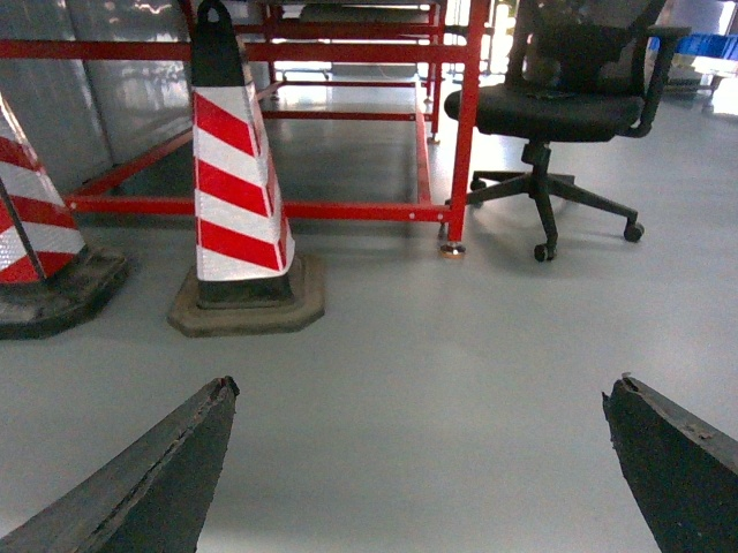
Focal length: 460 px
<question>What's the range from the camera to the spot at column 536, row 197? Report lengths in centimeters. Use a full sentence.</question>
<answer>From the lens, the spot at column 536, row 197 is about 147.8 centimeters away.</answer>
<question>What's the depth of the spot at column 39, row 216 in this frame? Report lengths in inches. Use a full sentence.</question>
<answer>The depth of the spot at column 39, row 216 is 41.5 inches.</answer>
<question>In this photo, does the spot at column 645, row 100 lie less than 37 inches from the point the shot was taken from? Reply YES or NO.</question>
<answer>NO</answer>
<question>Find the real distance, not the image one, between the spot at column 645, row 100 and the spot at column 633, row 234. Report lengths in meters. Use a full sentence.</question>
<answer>The direct distance between the spot at column 645, row 100 and the spot at column 633, row 234 works out to 0.420 meters.</answer>
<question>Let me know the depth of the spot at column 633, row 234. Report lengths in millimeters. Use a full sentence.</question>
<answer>The spot at column 633, row 234 sits 1486 millimeters from the camera.</answer>
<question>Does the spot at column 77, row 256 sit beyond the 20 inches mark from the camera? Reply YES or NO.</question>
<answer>YES</answer>
